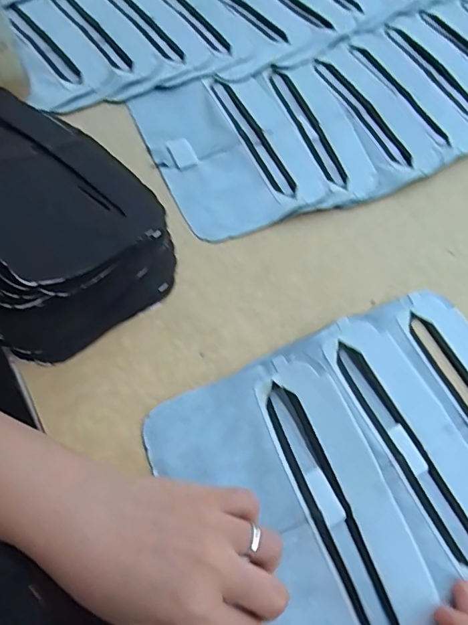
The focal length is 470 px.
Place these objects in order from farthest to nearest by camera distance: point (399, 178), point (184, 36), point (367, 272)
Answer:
point (184, 36) > point (399, 178) > point (367, 272)

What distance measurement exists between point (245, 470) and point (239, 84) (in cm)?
36.8

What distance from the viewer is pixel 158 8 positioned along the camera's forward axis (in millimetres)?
512

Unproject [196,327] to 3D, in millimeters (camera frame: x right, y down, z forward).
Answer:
(-27, 11, 347)

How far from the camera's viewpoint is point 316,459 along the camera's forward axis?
30.8cm

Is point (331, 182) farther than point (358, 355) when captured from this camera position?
Yes

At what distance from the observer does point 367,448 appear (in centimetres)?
30.9

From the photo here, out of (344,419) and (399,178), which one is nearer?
(344,419)

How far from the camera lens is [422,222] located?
16.07 inches

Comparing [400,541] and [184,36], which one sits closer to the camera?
[400,541]

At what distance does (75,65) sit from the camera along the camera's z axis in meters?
0.461

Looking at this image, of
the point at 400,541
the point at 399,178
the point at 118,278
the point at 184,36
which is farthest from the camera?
the point at 184,36

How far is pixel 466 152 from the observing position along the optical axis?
0.437m

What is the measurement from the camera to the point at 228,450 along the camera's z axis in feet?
1.011

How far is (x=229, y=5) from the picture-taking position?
0.516 m

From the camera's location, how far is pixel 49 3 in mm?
500

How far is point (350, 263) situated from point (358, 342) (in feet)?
0.242

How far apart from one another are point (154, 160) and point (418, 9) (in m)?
0.360

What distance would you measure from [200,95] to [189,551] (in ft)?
1.302

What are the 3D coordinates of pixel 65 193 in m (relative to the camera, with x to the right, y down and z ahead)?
(-0.117, -0.082, 0.328)

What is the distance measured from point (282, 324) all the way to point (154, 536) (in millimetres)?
180

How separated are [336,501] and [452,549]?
7.4 centimetres

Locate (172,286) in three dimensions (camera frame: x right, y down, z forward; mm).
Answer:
(-47, -20, 361)
